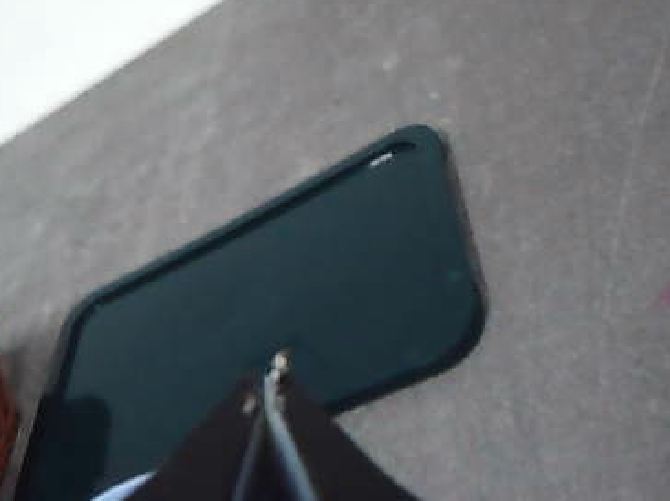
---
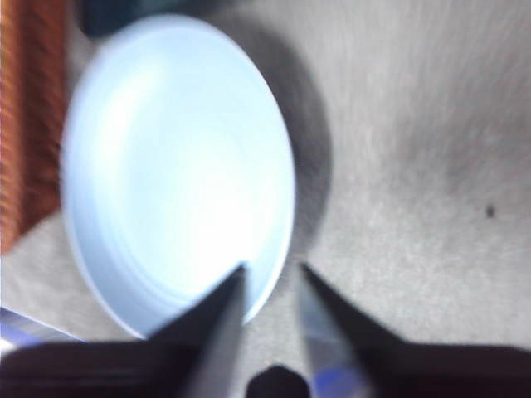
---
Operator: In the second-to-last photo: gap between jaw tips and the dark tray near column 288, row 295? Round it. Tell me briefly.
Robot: 0.29m, roughly.
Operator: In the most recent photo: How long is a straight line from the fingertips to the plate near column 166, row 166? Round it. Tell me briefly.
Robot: About 0.16m straight-line.
